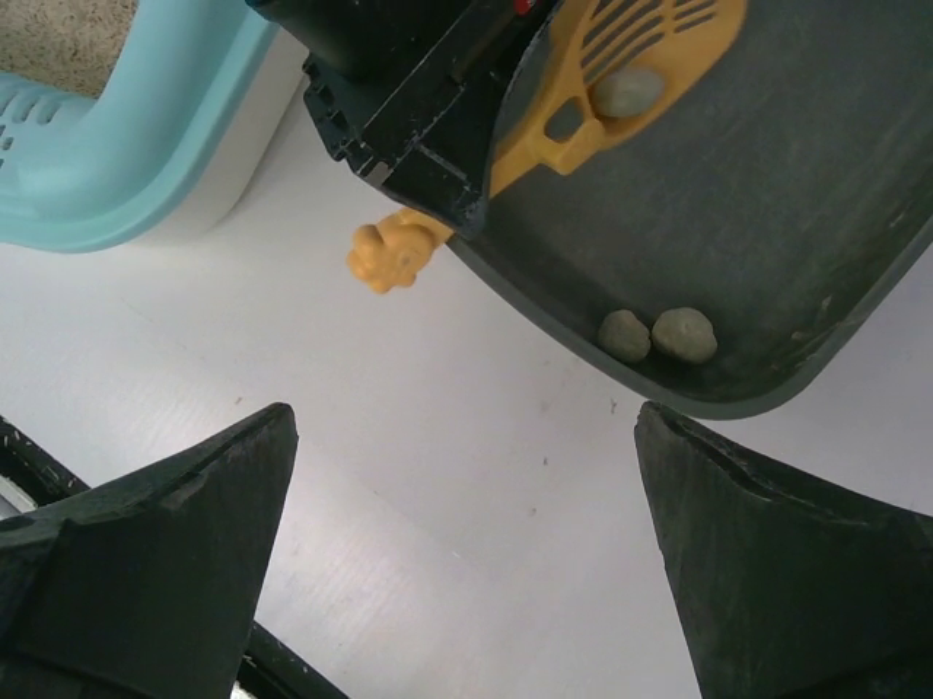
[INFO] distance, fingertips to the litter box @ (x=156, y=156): 0.227 meters
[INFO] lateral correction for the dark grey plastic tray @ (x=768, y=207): Right: 0.185 meters
